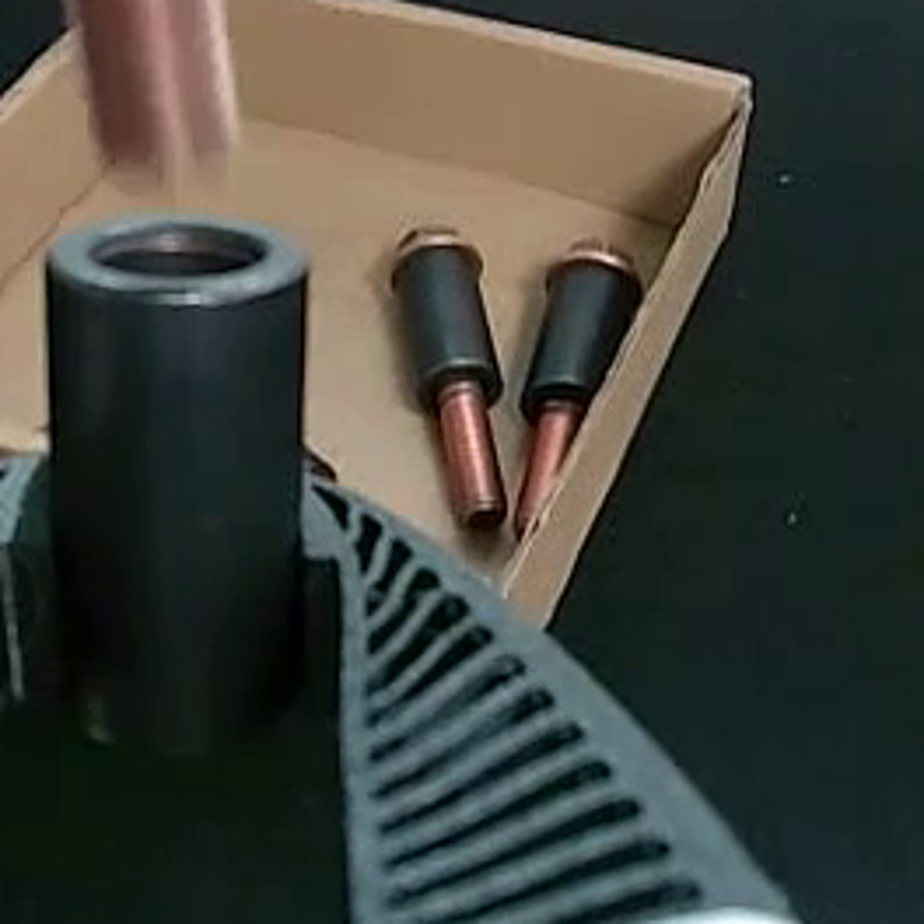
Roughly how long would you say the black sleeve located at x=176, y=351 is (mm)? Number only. 42
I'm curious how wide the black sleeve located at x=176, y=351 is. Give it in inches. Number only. 0.7
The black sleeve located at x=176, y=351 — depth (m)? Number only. 0.111
